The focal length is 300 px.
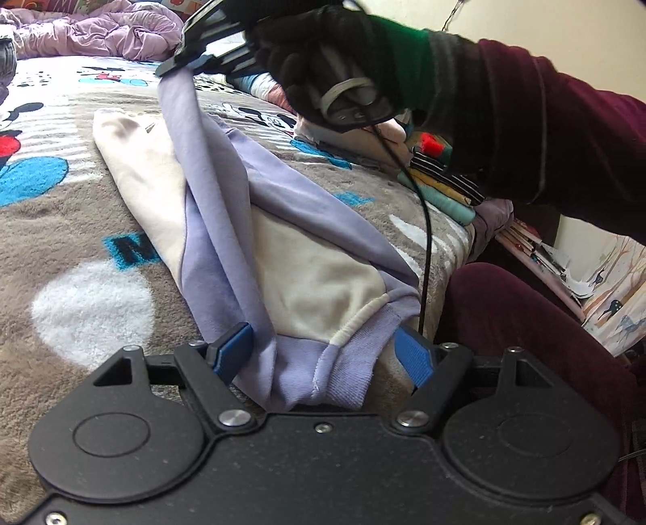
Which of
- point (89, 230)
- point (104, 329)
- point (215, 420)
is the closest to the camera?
point (215, 420)

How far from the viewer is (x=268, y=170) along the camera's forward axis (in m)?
0.322

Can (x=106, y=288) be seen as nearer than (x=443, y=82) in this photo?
Yes

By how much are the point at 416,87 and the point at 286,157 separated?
0.283m

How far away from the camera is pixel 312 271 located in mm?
224

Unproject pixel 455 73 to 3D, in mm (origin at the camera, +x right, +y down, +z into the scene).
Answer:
(86, -124, 159)

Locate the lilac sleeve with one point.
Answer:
(210, 170)

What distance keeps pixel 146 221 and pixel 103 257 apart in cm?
4.1

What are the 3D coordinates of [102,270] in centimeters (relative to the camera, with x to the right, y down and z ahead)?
(-12.2, 0.6, 13.3)

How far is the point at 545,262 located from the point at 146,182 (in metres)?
1.171

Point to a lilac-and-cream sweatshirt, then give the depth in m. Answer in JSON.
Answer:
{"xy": [315, 275], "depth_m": 0.222}

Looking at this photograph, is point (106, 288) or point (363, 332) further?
point (363, 332)

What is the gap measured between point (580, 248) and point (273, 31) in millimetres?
1348

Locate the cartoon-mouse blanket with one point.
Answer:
(61, 242)

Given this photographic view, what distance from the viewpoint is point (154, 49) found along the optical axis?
0.913 meters

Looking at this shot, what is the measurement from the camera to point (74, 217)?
5.76 inches

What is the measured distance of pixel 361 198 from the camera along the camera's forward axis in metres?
0.415

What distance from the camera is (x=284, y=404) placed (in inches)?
5.16

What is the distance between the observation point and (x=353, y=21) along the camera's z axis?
6.09 inches

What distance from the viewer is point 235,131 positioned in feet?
1.185
